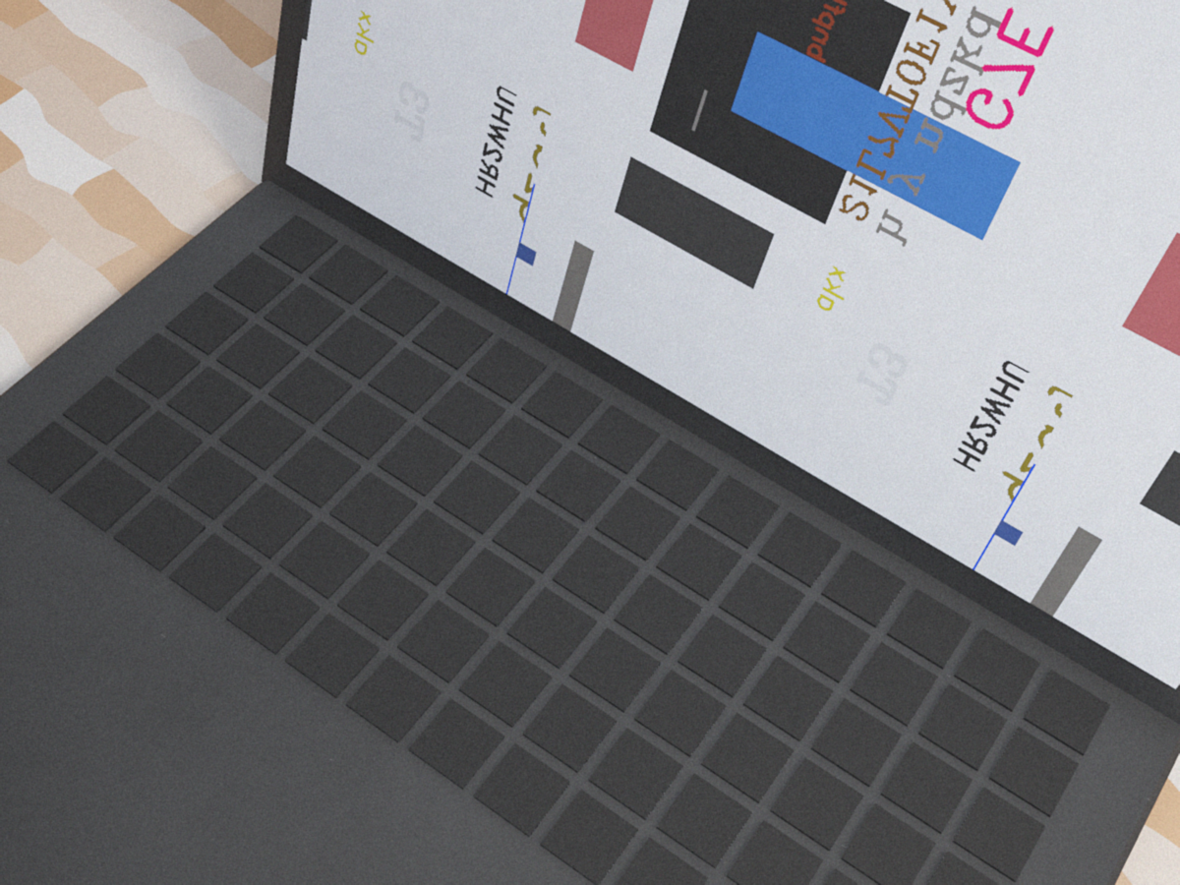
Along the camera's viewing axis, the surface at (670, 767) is 0.34 metres out.
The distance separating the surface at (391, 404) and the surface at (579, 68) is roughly 0.10 metres.
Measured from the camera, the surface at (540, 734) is 0.34 metres away.
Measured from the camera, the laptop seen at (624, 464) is 0.39 metres away.
